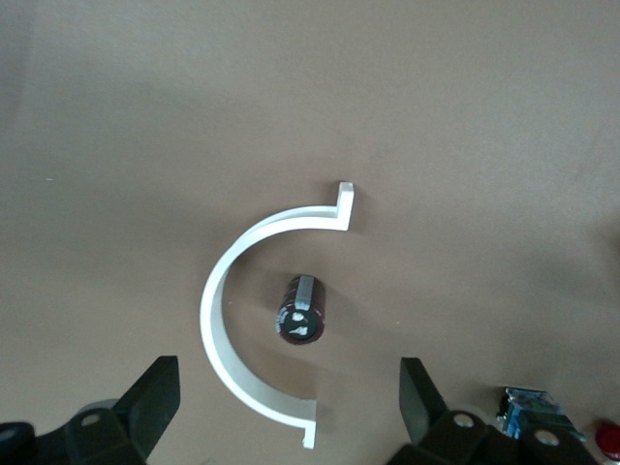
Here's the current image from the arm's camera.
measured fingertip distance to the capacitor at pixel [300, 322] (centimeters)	6.3
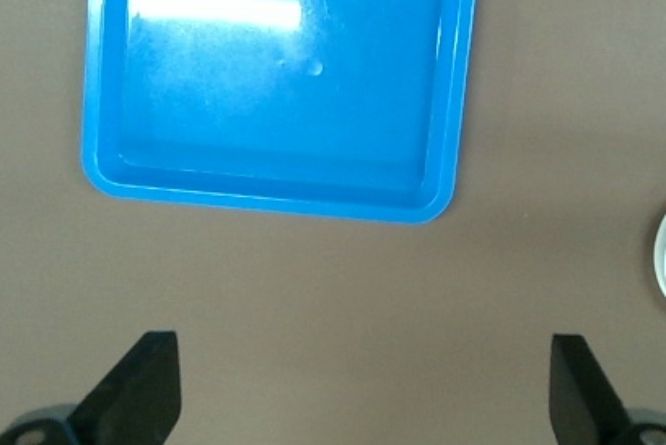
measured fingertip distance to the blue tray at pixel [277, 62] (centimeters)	44.9
